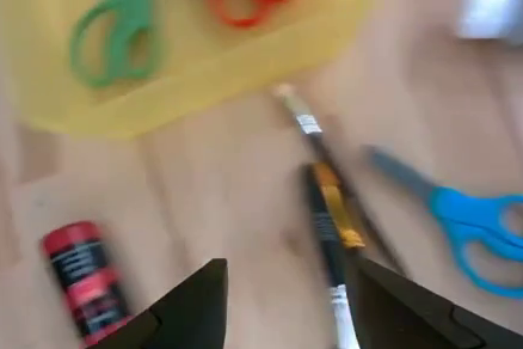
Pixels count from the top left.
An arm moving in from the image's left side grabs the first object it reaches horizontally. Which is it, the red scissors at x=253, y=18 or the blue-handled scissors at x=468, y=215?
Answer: the red scissors
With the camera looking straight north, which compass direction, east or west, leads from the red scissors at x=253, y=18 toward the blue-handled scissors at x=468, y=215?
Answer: east
